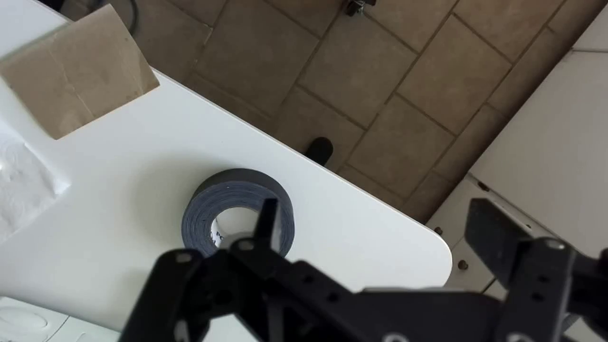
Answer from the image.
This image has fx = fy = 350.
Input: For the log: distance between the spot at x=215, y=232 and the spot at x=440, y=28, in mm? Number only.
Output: 1158
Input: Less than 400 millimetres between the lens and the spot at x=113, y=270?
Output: no
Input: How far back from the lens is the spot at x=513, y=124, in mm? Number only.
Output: 1383
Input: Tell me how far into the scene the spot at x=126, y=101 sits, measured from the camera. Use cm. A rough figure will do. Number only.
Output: 44
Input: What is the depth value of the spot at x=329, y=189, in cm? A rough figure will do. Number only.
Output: 51
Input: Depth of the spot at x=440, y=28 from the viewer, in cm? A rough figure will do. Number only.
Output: 127
